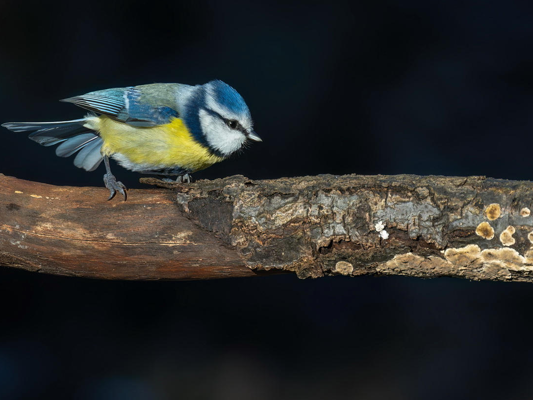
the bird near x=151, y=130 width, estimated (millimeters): 43
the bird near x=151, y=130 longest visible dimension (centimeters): 12.0
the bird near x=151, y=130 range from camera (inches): 13.6
